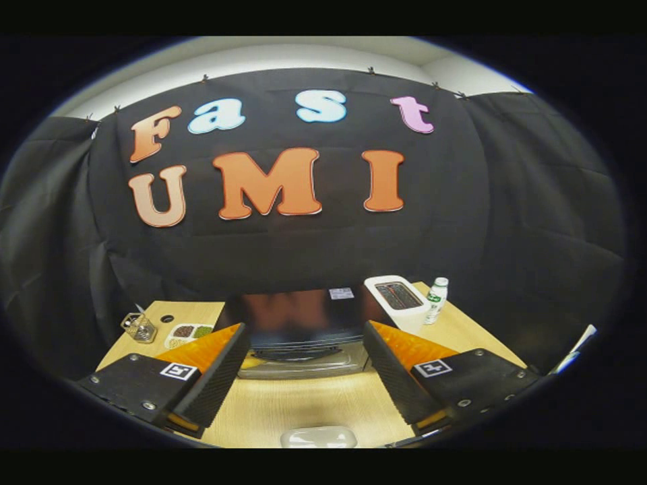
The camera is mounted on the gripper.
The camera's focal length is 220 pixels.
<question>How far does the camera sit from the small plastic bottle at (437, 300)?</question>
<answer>Approx. 61.4 cm</answer>
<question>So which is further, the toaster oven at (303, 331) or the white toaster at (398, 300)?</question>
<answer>The white toaster</answer>
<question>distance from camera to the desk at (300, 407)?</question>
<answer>Approx. 34.9 cm</answer>
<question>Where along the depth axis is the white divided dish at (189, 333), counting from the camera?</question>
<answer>Approx. 60.1 cm</answer>
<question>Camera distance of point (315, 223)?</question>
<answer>Approx. 80.3 cm</answer>
